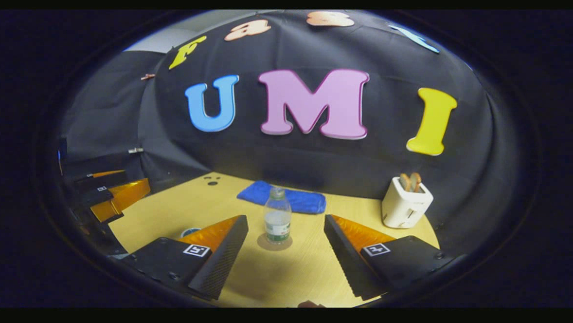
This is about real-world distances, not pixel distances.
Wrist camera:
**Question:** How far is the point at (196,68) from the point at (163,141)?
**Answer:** 47.1 cm

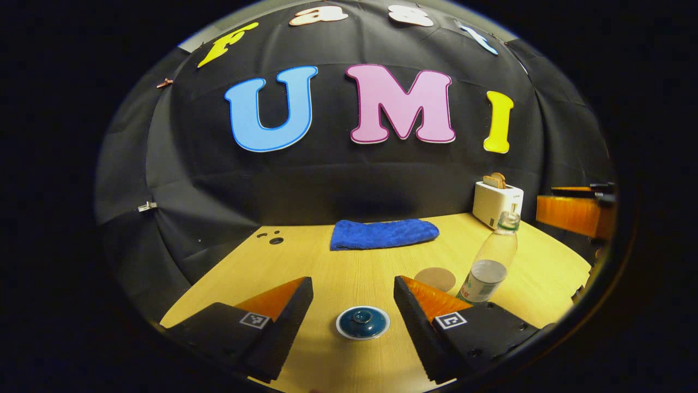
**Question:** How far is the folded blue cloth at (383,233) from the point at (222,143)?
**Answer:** 67.3 cm

